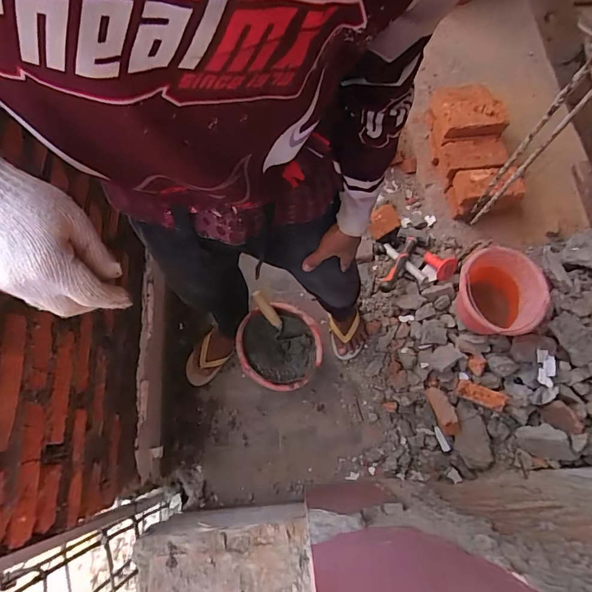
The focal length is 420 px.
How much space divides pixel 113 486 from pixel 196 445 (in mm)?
386

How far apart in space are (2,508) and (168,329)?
0.82m

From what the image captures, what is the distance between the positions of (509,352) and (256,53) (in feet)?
4.11

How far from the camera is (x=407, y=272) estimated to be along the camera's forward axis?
1407mm

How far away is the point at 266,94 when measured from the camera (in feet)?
0.97

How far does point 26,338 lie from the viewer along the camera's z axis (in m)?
0.66

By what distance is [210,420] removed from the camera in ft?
4.35

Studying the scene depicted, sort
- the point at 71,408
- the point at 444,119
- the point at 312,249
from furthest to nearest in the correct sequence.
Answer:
1. the point at 444,119
2. the point at 71,408
3. the point at 312,249

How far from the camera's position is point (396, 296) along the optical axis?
1389 mm

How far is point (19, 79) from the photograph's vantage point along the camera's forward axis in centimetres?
25.3

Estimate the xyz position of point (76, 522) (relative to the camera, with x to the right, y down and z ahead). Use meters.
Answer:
(-0.393, 0.406, 0.765)

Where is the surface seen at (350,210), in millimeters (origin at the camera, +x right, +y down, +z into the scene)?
(79, -123, 591)

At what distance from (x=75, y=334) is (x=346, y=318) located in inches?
31.74

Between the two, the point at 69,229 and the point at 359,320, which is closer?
the point at 69,229

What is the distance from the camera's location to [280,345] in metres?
1.26

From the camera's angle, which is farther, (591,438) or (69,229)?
(591,438)

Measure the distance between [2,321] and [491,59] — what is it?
1.94m

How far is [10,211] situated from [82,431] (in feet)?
2.05

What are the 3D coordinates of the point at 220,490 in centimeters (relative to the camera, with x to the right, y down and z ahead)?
(-22.2, 57.6, 125.4)

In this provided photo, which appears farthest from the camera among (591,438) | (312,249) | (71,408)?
(591,438)

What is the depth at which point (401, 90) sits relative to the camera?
0.47 metres

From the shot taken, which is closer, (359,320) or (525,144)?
(525,144)

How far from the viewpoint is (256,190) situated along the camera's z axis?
0.43 metres
